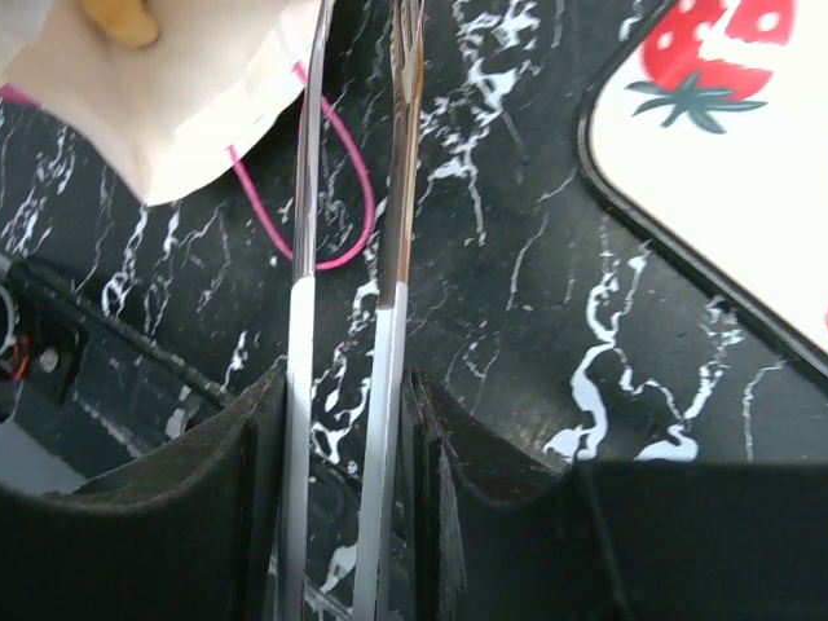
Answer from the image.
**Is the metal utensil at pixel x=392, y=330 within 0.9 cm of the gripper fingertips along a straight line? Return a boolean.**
false

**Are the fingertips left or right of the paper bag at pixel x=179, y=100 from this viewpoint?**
right

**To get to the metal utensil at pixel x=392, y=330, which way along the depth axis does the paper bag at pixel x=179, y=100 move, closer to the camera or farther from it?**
closer

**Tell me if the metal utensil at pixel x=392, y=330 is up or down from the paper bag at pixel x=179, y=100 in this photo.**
down

